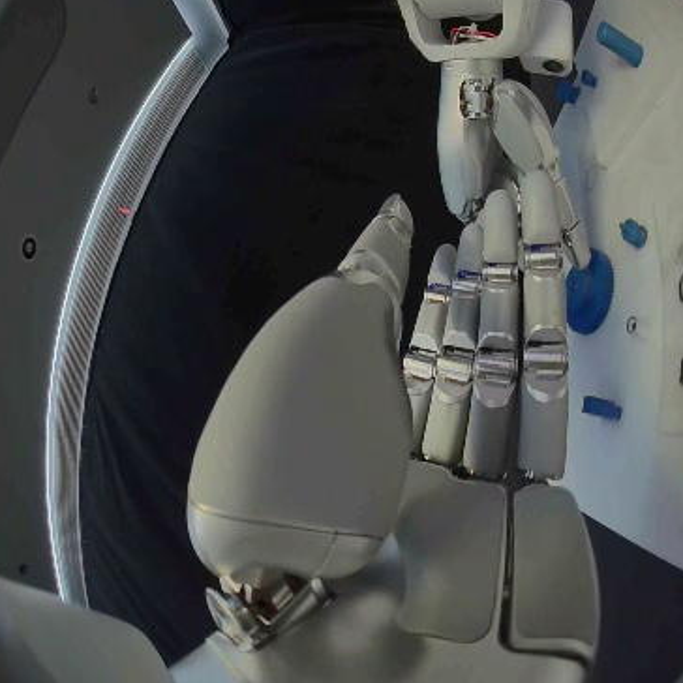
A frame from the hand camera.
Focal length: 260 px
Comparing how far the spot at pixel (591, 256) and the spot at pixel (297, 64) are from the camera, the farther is the spot at pixel (297, 64).
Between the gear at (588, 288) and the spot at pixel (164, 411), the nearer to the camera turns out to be the gear at (588, 288).
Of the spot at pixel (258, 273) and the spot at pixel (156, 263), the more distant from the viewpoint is the spot at pixel (156, 263).
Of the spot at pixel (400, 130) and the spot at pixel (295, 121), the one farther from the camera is the spot at pixel (295, 121).
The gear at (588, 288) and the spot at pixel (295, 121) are 920 millimeters apart.
